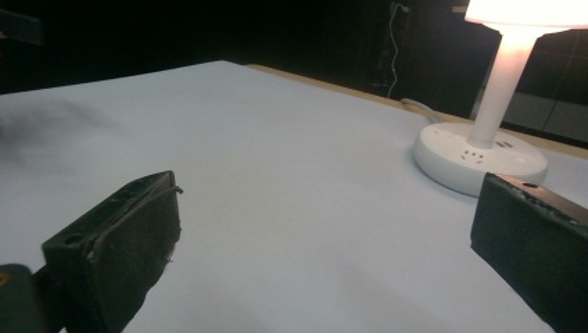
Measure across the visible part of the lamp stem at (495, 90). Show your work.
True span ≈ 10.3 cm
Edges: (472, 145), (520, 33)
Apparent span = √((520 - 472)² + (145 - 33)²) = 122 px
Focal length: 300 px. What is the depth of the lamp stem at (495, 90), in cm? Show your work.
Distance from the camera = focal length × true span / apparent span = 300 × 10.3 / 122 = 25.3 cm
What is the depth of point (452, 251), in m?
0.216
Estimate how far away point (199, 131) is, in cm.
37.2
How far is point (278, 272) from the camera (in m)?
0.194
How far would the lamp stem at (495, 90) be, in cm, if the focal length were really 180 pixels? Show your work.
Distance from the camera = focal length × true span / apparent span = 180 × 10.3 / 122 = 15.2 cm
